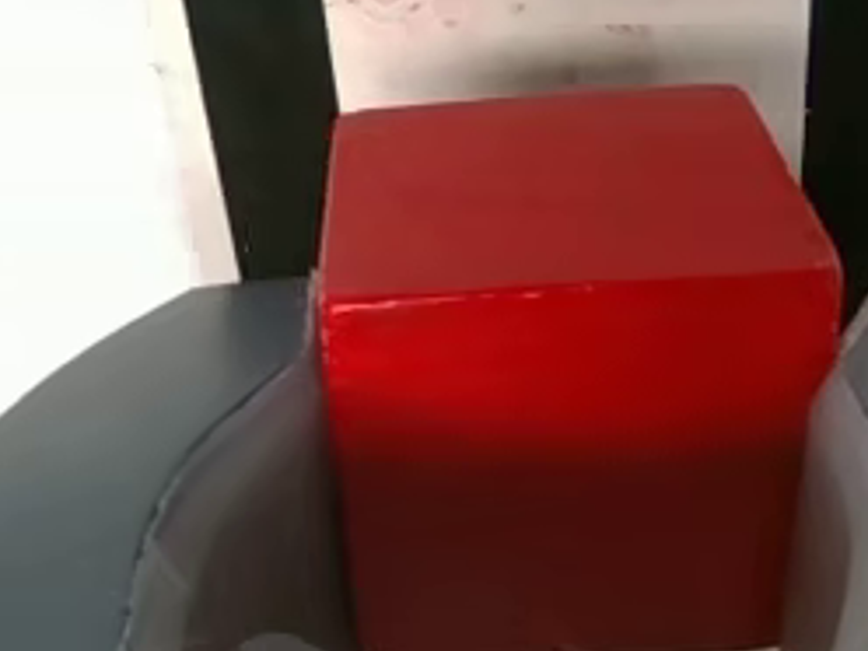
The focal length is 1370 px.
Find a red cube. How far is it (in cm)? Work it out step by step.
Position in the image: (579, 288)
Edge pixels: (325, 388), (832, 363)
Span in pixels = sqrt((832 - 325)^2 + (388 - 363)^2) = 508 px
Actual span ≈ 3.8 cm
Distance = focal length * actual span / span in pixels = 1370 * 3.8 / 508 = 10.2 cm
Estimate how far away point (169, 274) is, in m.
0.201
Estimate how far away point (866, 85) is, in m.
0.177
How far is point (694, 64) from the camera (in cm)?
17.7
